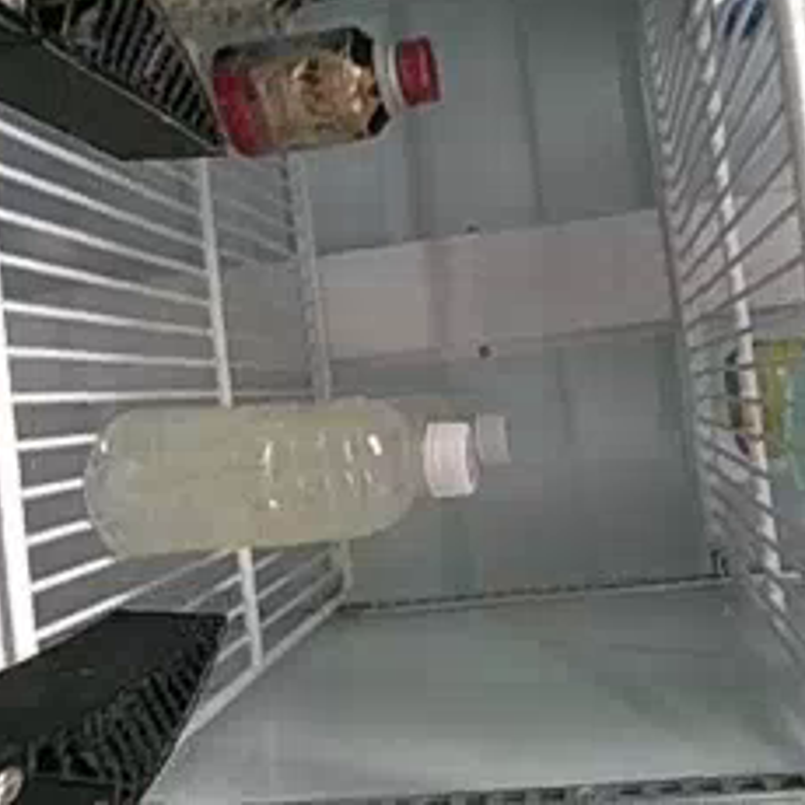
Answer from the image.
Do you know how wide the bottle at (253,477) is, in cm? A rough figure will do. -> I'd put it at 6 cm.
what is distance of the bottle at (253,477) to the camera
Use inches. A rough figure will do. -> Close to 12 in.
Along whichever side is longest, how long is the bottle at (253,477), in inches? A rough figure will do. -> close to 6 in
